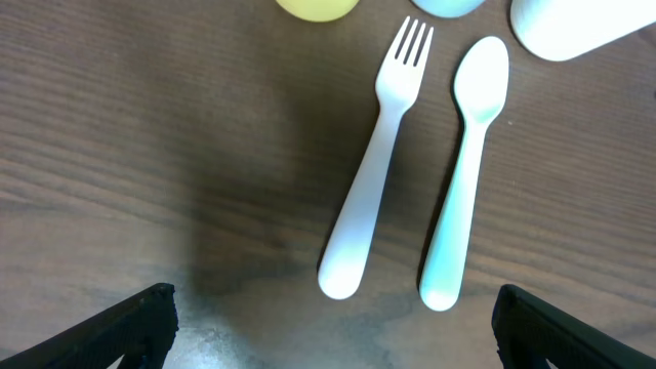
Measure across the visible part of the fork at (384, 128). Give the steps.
Physical size: about 16.7 cm
Opposite edges: (332, 298), (417, 21)
Size in pixels = sqrt((417 - 332)^2 + (298 - 21)^2) = 290 px
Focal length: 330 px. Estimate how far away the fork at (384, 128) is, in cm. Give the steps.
Distance = focal length * physical size / size in pixels = 330 * 16.7 / 290 = 19.0 cm
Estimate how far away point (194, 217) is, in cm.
16.8
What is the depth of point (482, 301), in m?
0.185
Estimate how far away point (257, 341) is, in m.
0.164
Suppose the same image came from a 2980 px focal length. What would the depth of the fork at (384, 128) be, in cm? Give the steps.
Distance = focal length * physical size / size in pixels = 2980 * 16.7 / 290 = 171.6 cm
